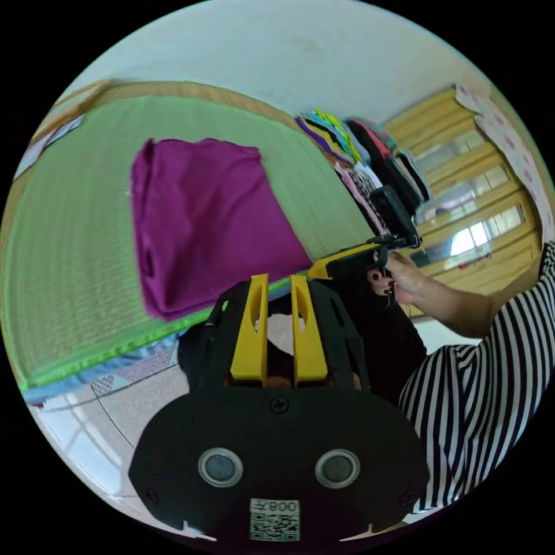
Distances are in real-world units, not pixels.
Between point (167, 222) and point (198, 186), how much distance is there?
0.261 feet

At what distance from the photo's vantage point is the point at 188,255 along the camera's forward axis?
0.16 meters

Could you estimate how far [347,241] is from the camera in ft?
1.40

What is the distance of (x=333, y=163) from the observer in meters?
0.67

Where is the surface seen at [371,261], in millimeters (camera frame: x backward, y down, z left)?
(-182, -27, -114)

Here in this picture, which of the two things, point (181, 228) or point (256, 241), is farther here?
point (256, 241)

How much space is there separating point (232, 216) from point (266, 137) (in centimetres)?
39.1

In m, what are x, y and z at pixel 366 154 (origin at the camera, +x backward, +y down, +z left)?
(-0.734, -0.804, -0.541)

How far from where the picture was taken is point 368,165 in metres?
0.78

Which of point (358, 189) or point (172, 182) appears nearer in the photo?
point (172, 182)

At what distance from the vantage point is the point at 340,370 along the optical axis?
0.06 meters

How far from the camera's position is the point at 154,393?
41.8 centimetres

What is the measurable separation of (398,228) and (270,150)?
38.8 cm

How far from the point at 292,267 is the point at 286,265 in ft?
0.04

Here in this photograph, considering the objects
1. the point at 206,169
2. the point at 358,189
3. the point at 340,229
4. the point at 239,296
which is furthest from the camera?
the point at 358,189

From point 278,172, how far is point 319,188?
165 mm

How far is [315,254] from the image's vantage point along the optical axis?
316mm

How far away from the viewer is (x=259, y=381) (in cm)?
6.1

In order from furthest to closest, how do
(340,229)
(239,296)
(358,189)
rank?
(358,189)
(340,229)
(239,296)

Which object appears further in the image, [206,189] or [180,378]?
[180,378]

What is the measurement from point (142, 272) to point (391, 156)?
1.24 meters

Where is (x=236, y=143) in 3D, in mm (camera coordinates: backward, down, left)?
(-291, -329, 103)

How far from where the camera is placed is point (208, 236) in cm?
18.3
